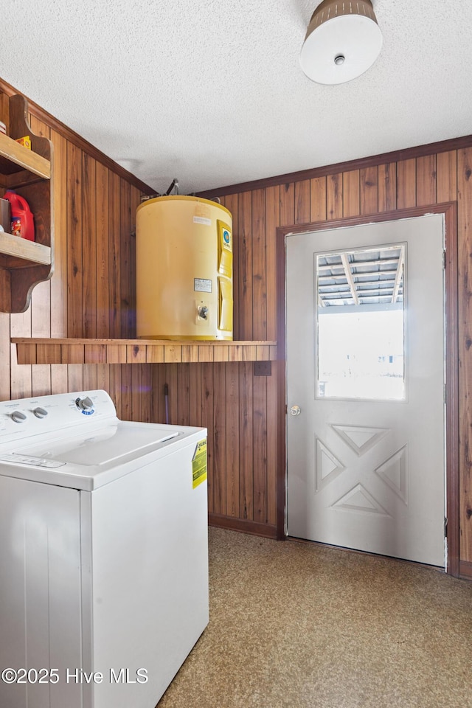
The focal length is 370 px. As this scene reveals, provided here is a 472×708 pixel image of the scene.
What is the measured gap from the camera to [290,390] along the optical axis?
7.97ft

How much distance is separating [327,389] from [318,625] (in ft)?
4.04

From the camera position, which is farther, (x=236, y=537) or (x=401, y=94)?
(x=236, y=537)

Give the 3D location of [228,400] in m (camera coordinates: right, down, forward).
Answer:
(-0.05, 0.33, 2.60)

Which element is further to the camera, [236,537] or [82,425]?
[236,537]

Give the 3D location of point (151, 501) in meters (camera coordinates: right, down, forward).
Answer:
(-0.29, 0.51, 1.28)

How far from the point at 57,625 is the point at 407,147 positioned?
8.82 feet

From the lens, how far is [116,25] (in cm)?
130

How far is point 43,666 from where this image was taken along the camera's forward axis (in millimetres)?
1125

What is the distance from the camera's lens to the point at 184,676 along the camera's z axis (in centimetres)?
144

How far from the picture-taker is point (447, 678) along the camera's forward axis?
143 cm

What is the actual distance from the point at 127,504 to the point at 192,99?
1.73 meters

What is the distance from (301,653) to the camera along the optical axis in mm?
1540

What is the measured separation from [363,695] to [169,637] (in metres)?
0.75

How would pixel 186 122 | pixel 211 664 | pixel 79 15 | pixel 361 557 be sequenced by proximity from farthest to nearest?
1. pixel 361 557
2. pixel 186 122
3. pixel 211 664
4. pixel 79 15

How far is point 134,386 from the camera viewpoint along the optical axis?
96.7 inches

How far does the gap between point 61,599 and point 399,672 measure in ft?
4.36

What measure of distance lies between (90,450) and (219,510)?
1572 mm

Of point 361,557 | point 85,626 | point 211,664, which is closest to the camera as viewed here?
point 85,626

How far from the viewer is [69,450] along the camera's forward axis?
1334mm

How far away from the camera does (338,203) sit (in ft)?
7.50

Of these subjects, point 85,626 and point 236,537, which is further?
point 236,537

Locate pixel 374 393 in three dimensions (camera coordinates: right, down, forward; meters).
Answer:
(0.84, 0.24, 2.23)
